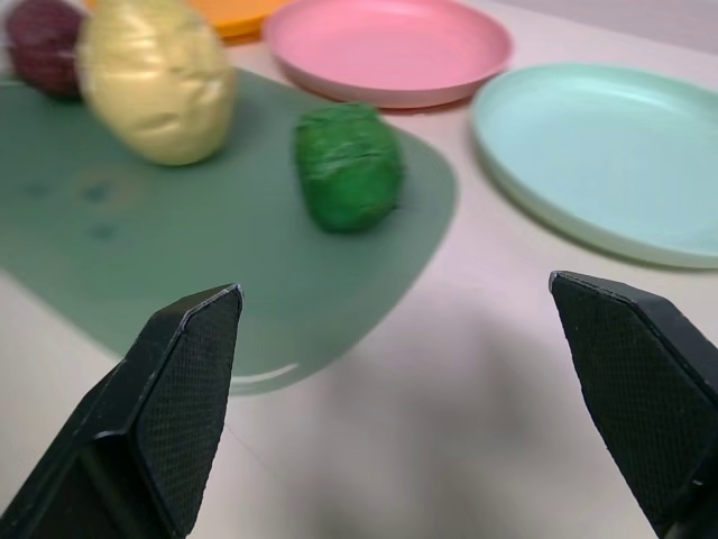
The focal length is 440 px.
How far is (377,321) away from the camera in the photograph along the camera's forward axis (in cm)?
18.4

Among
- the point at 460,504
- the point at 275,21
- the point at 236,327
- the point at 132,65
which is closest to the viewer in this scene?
the point at 236,327

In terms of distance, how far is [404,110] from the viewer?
0.30 m

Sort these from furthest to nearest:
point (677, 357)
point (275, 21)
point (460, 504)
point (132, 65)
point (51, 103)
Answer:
point (275, 21)
point (51, 103)
point (132, 65)
point (460, 504)
point (677, 357)

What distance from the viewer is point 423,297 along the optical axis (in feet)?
0.63

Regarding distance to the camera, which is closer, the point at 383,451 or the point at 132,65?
the point at 383,451

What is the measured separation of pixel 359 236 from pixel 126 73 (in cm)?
12.7

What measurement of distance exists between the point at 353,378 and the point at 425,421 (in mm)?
30

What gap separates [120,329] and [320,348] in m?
0.08

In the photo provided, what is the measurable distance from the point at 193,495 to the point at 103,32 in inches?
8.09

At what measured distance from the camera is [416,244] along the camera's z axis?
214mm

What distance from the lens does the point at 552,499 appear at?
130mm

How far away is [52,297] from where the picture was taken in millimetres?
185

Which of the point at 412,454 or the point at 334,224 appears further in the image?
the point at 334,224

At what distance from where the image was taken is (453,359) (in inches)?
6.78

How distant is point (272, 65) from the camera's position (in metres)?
0.35

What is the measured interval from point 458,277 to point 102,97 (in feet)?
0.60

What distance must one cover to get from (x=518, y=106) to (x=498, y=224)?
0.12 meters

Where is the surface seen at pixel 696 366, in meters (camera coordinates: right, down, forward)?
(0.048, 0.014, 0.061)

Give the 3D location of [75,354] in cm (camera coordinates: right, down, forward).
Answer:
(-10.6, 3.3, 16.8)

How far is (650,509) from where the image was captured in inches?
2.71

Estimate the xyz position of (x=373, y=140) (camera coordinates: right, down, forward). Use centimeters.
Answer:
(0.8, -5.4, 18.9)

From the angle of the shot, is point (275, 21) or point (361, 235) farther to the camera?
point (275, 21)
